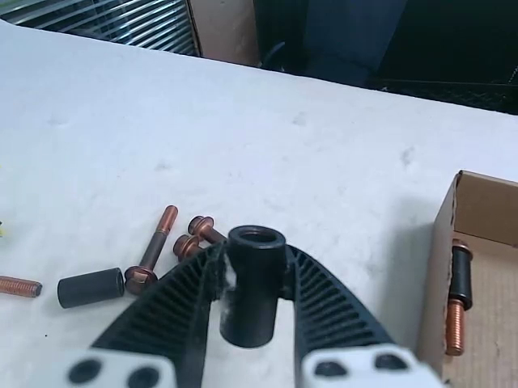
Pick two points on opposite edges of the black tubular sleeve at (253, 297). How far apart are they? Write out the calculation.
True size ≈ 4.4 cm
Edges: (250, 347), (259, 226)
Size in pixels = √((259 - 250)² + (347 - 226)²) = 121 px
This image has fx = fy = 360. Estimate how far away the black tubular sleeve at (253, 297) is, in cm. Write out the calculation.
Distance = focal length · true size / size in pixels = 360 · 4.4 / 121 = 13.1 cm
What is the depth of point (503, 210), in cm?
24.1
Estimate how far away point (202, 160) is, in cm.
32.7
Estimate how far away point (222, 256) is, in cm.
13.1
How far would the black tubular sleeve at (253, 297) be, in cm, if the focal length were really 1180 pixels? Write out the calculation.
Distance = focal length · true size / size in pixels = 1180 · 4.4 / 121 = 42.9 cm
